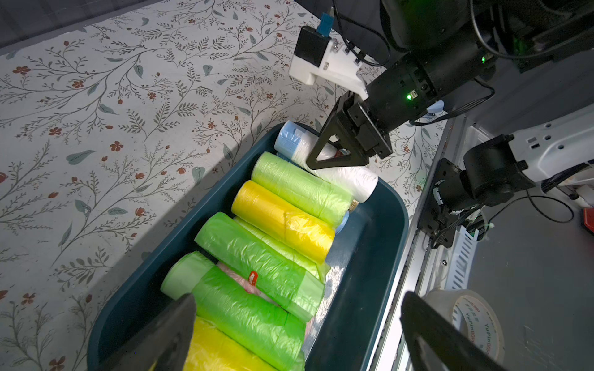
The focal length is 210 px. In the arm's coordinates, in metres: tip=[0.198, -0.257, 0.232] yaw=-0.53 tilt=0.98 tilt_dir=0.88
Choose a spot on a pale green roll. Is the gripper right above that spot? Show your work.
Pale green roll: at (298, 186)
Going straight down, the gripper lands at: (264, 302)
Offset right in the picture ≈ 0.034 m
Offset up in the picture ≈ 0.123 m
Picture right, in the arm's axes = (cos(yaw), sin(yaw)) = (cos(-0.53), sin(-0.53)) = (0.863, -0.506)
Picture up, in the arm's axes = (-sin(yaw), cos(yaw)) = (0.506, 0.863)
Move = offset right * picture right + offset up * picture up = 0.034 * (0.863, -0.506) + 0.123 * (0.506, 0.863) = (0.092, 0.089) m
Goal = tip + move = (0.198, -0.257) + (0.092, 0.089) = (0.290, -0.168) m
Length of the move = sqrt(0.092^2 + 0.089^2) = 0.128 m
Lined up (within 0.02 m)? 0.128 >= 0.02, so no
